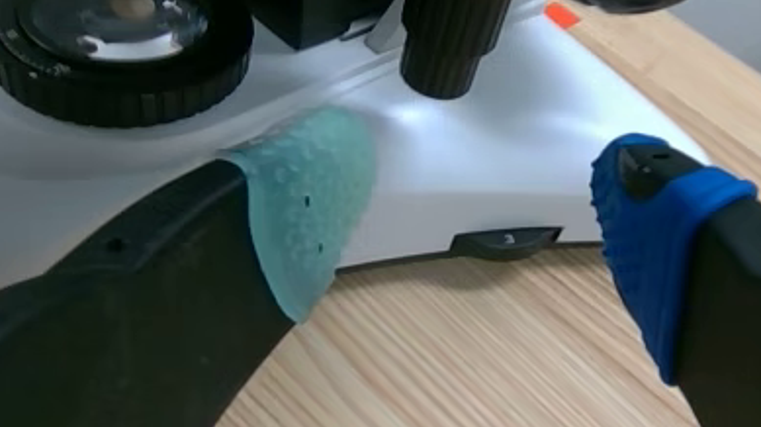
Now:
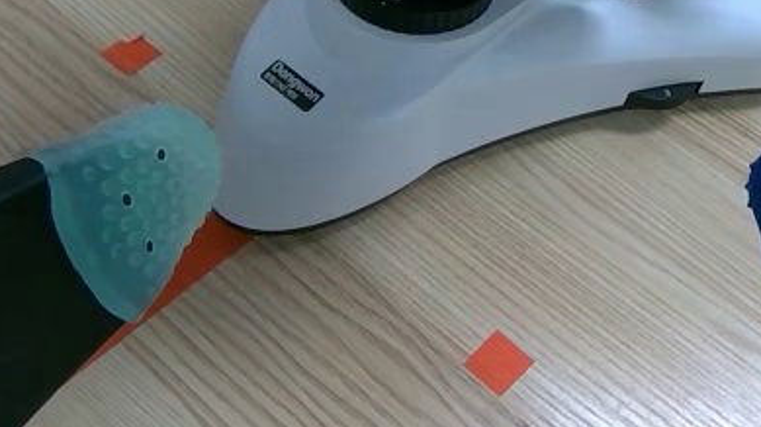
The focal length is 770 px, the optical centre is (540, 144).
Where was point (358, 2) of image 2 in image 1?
[15, 80]
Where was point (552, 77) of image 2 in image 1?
hidden
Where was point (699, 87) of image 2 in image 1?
[557, 234]
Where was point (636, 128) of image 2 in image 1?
[469, 282]
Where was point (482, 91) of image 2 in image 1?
hidden
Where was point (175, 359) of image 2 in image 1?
out of view
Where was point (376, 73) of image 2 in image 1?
[11, 179]
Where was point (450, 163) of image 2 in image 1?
hidden
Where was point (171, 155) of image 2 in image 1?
moved
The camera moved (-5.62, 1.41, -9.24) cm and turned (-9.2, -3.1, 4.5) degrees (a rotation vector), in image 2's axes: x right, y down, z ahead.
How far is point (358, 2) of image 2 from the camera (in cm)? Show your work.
Same point in image 1: (15, 80)
Lens distortion: too large to triangulate
Depth by eye ≈ 28.1 cm
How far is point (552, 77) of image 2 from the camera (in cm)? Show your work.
Same point in image 1: hidden, so can't triangulate
Depth by eye ≈ 32.5 cm
